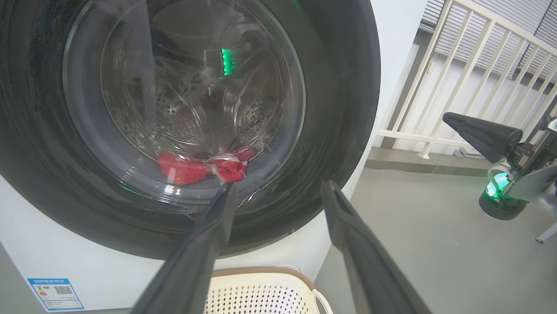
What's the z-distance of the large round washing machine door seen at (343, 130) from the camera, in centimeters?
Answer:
30 centimeters
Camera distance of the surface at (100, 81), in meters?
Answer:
0.28 meters
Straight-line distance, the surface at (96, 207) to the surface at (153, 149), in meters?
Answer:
0.12 meters
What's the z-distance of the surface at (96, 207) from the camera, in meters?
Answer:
0.29 meters
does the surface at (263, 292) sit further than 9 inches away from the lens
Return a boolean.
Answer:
true
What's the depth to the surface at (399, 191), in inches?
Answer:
48 inches
